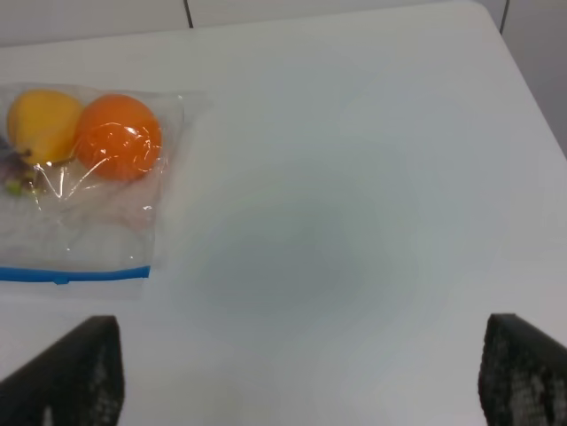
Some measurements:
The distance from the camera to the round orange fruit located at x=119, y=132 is 47 cm.
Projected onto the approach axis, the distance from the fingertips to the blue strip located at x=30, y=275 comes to 28 cm.
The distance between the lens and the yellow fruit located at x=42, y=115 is 47 cm.
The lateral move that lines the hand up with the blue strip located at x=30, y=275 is 21 cm to the left.
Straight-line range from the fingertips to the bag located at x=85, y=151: 41 cm.
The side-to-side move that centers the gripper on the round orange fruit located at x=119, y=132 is 15 cm to the left.
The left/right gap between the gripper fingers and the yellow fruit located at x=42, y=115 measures 21 cm to the left.
